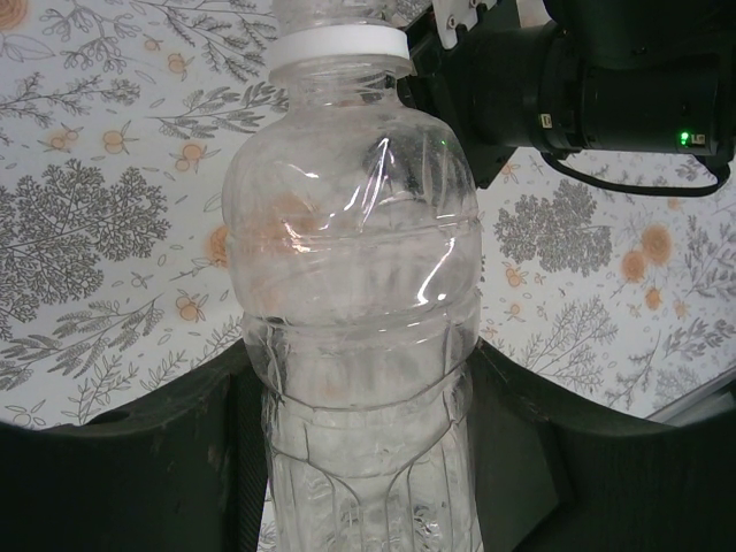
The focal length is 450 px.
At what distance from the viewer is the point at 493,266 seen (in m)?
0.375

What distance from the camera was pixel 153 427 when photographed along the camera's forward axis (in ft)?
0.221

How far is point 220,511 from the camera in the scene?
8.6cm

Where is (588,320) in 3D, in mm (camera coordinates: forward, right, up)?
(404, 202, -39)

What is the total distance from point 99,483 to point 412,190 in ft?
0.229

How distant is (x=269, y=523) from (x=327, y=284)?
26.6 cm

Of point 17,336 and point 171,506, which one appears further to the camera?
point 17,336

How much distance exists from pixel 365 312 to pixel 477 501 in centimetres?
5.8

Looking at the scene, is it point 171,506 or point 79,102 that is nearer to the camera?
point 171,506

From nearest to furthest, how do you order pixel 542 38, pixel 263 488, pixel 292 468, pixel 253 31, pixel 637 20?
pixel 292 468 < pixel 263 488 < pixel 637 20 < pixel 542 38 < pixel 253 31

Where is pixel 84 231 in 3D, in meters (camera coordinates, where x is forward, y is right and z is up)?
(0.275, -0.172, 0.028)

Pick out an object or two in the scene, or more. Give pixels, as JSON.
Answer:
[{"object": "clear plastic bottle", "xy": [358, 265]}]

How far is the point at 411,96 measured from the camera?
0.220 m

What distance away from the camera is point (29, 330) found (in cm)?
26.0

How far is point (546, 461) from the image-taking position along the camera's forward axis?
0.062 metres

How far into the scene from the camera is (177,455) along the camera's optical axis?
0.225ft

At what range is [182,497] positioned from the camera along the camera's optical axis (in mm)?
70
